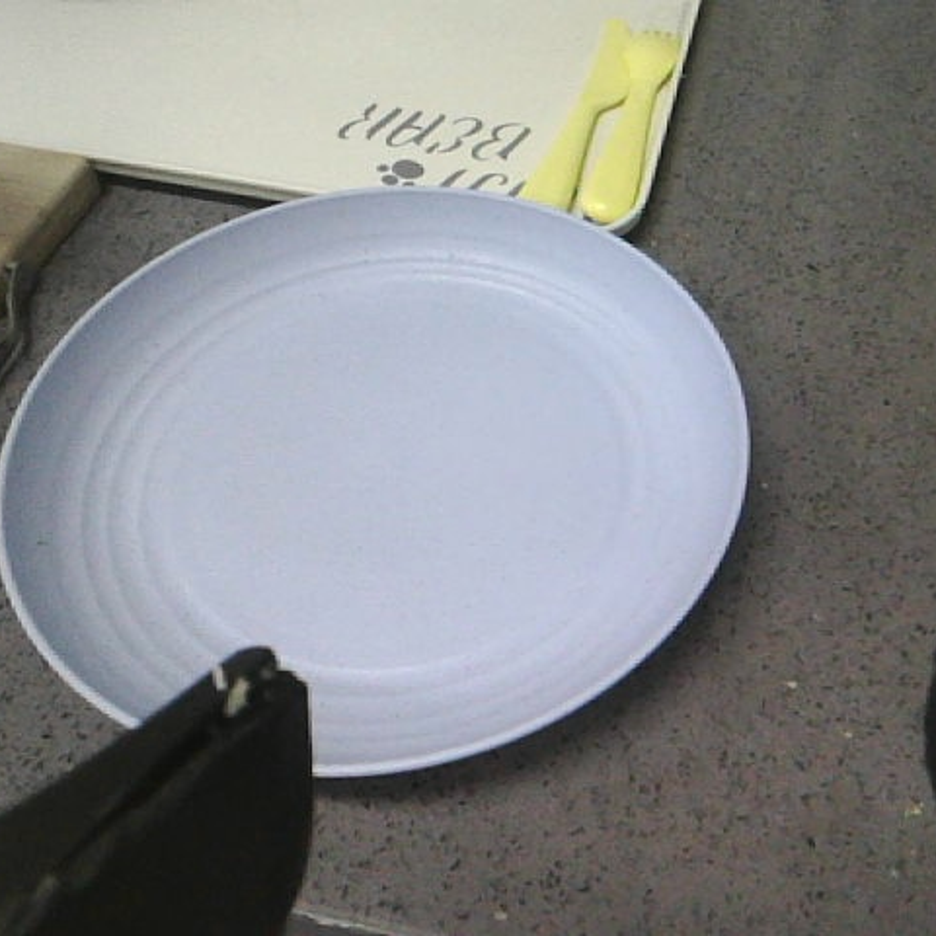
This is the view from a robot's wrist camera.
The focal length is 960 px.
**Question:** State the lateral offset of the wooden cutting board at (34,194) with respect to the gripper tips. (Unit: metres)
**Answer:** left by 0.224 m

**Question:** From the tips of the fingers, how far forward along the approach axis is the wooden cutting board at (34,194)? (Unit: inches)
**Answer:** 11.5 in

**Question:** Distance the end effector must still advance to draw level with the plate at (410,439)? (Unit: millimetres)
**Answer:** 214 mm

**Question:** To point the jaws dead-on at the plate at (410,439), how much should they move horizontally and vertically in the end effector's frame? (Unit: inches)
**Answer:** left by 2.7 in, down by 1.7 in

